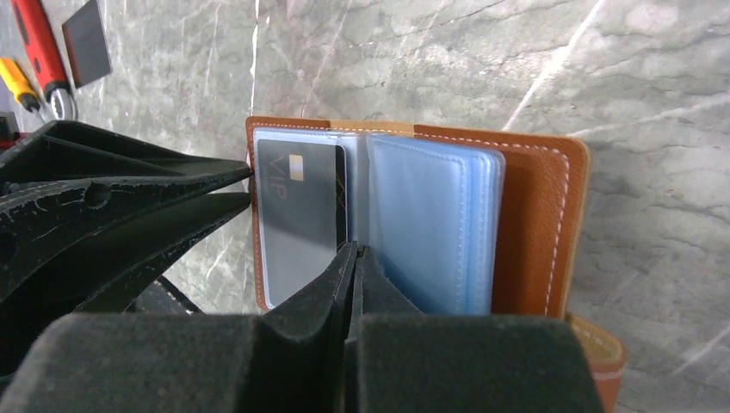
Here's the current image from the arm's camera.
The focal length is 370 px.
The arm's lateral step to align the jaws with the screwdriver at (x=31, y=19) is 29.8 centimeters left.
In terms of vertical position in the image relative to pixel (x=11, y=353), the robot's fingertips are further up.
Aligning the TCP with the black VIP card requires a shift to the left.
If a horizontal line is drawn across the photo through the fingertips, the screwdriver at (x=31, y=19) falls above it.
